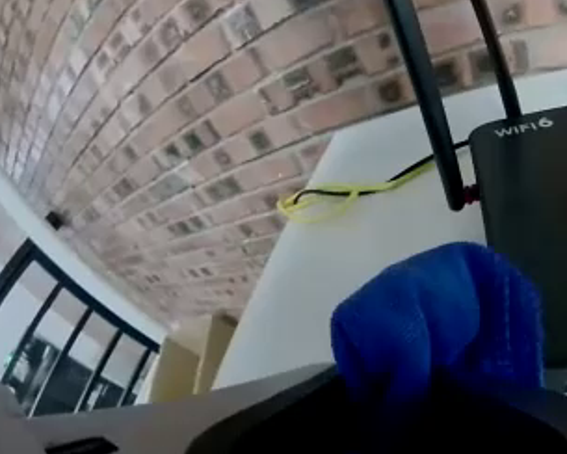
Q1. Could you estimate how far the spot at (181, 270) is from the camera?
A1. 111.5 centimeters

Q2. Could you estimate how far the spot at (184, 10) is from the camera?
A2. 42.1 centimeters

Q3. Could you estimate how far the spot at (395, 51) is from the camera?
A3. 33.3 centimeters

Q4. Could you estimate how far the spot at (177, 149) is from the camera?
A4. 65.7 centimeters

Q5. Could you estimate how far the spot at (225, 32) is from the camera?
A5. 42.2 centimeters

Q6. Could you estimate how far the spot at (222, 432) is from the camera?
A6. 5.9 centimeters

